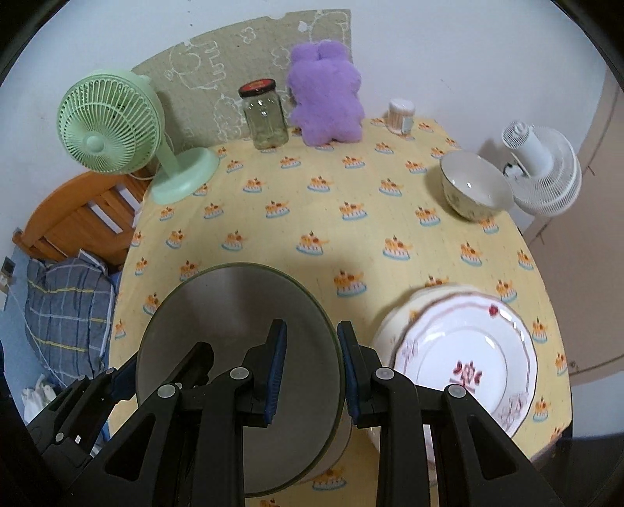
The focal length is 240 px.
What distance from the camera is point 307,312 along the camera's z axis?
0.370ft

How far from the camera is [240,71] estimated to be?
0.36 m

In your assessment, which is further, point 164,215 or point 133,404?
point 164,215

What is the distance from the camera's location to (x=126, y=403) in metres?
0.23

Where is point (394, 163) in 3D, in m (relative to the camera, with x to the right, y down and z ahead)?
(0.154, -0.190, 0.393)

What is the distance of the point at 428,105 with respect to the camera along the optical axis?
1.481ft

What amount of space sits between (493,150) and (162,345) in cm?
94.0

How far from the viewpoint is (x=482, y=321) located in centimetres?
20.8

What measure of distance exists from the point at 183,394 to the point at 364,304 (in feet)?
0.78

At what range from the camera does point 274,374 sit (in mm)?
82

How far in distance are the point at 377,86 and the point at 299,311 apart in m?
0.55

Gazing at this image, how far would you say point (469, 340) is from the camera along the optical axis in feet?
0.69

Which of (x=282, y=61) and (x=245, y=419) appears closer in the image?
(x=245, y=419)

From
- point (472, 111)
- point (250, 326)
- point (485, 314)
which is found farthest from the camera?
point (472, 111)

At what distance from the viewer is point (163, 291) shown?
0.32m

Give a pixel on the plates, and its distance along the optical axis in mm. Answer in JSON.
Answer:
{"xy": [464, 363], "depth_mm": 204}

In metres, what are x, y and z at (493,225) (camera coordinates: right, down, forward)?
(0.304, -0.069, 0.310)

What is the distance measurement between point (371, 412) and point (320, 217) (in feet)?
1.01
